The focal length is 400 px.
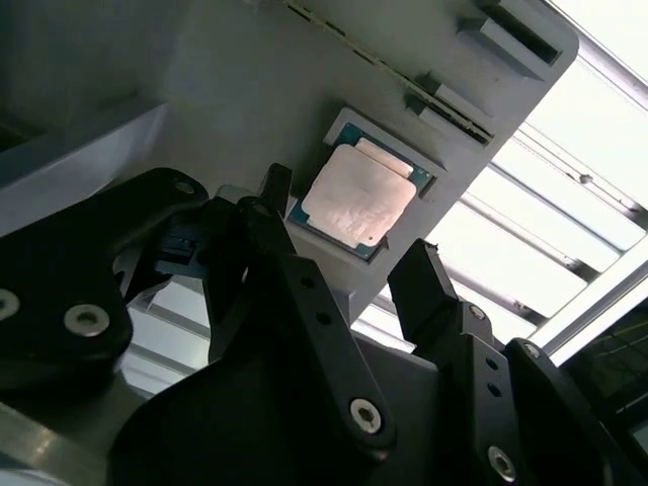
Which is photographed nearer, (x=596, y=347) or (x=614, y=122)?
(x=614, y=122)

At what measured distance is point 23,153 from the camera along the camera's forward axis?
0.356 feet

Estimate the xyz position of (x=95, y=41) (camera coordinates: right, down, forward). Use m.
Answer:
(-0.096, -0.084, 0.167)

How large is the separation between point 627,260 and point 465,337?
185 mm

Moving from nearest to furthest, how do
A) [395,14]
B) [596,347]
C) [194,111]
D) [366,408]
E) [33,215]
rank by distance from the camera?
[366,408]
[33,215]
[395,14]
[194,111]
[596,347]

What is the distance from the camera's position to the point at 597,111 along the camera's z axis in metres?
0.18

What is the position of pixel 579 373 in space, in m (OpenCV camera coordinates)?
(0.852, 0.438, 1.313)

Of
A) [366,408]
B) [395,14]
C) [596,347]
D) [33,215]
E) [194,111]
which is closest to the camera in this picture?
[366,408]

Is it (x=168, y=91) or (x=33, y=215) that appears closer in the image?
(x=33, y=215)

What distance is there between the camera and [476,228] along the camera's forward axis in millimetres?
215

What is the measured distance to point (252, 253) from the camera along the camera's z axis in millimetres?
98

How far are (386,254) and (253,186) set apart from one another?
0.255 feet

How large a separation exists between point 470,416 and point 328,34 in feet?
0.50

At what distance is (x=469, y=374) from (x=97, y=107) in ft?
0.61

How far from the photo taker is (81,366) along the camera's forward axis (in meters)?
0.06

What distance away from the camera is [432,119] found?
158mm

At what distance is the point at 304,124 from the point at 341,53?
3.4cm

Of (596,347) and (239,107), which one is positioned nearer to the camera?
(239,107)

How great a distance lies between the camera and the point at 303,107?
179 mm

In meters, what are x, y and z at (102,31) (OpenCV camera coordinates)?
(-0.092, -0.087, 0.165)

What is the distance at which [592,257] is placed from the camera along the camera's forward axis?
224 millimetres

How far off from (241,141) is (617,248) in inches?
8.32

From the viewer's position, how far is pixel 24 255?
0.214 feet
